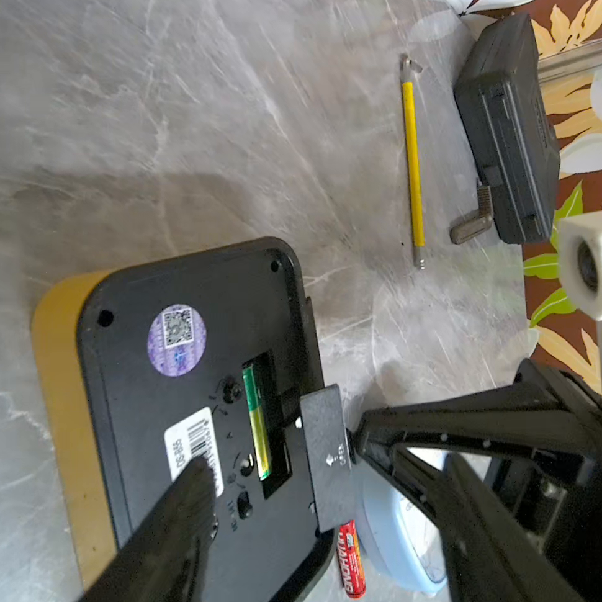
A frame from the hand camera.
- Where along the depth axis is the small black battery cover located at 328,455, counting from the camera?
[A] 16.7 cm
[B] 10.4 cm
- A
- Where along the depth axis is the red battery located at 350,563, counting from the camera?
[A] 14.8 cm
[B] 8.5 cm
[C] 25.7 cm
- C
- I need to point straight at the red battery located at 350,563. How much left/right, how much up/down?
[A] 1.6 cm to the right / 19.2 cm up
[B] 1.6 cm to the right / 19.2 cm down
- B
